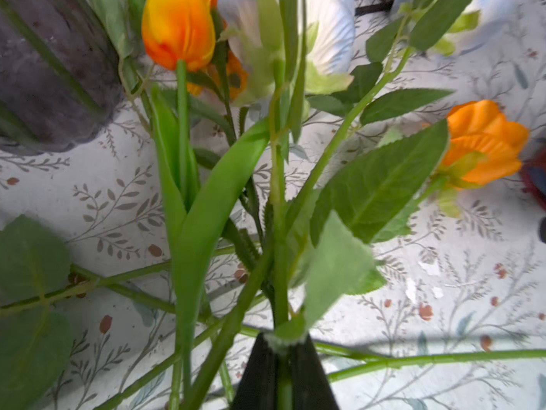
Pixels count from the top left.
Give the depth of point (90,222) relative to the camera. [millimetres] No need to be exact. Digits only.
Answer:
175
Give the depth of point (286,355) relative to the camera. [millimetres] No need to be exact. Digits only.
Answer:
75
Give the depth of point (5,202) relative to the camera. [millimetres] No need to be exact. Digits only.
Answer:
170
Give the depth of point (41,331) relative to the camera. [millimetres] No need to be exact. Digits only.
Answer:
149
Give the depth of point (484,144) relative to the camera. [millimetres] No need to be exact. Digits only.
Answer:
173
